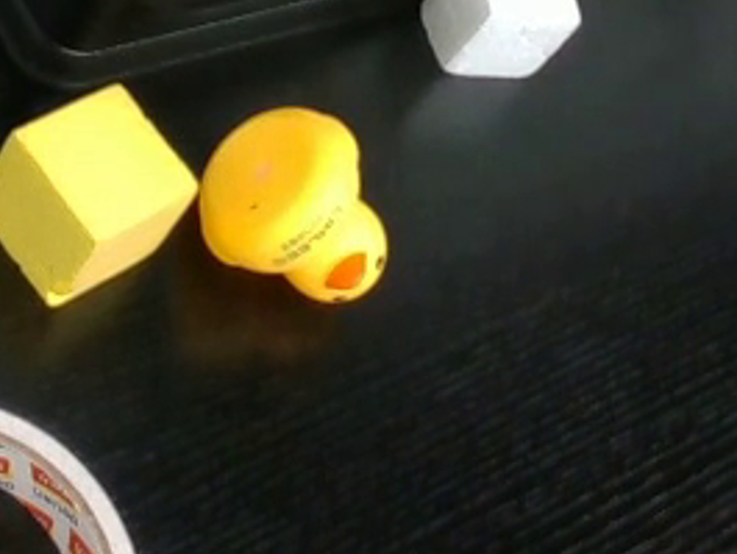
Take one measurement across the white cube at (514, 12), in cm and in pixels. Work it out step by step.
Physical size ≈ 4.9 cm
Endpoints: (424, 12), (579, 12)
Size in the image = 579 - 424 = 155 px
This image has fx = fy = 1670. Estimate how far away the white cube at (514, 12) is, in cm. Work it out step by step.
Depth = focal length × physical size / size in the image = 1670 × 4.9 / 155 = 52.8 cm
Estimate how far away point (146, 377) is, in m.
0.426
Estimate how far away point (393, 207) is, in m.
0.493
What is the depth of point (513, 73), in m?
0.544
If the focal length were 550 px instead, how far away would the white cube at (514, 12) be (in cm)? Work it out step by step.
Depth = focal length × physical size / size in the image = 550 × 4.9 / 155 = 17.4 cm
